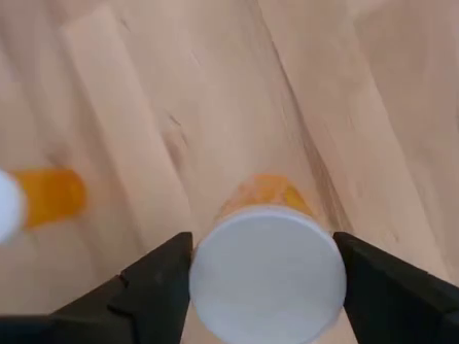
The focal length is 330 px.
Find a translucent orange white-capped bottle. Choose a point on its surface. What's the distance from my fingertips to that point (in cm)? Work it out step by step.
Where the fingertips would meet: pixel (267, 244), depth: about 10.9 cm
Translucent orange white-capped bottle: pixel (266, 270), depth: about 9.2 cm
Forward = object depth - fingertip depth = 9.2 - 10.9 = -1.7 cm
Right of the fingertips: about -0.2 cm
Down from the fingertips: about 0.4 cm
Straight-line distance = sqrt(forward^2 + right^2 + down^2) = sqrt((-1.7)^2 + (-0.2)^2 + 0.4^2) = 1.8 cm
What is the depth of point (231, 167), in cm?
22.1
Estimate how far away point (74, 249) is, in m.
0.25
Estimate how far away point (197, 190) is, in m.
0.23
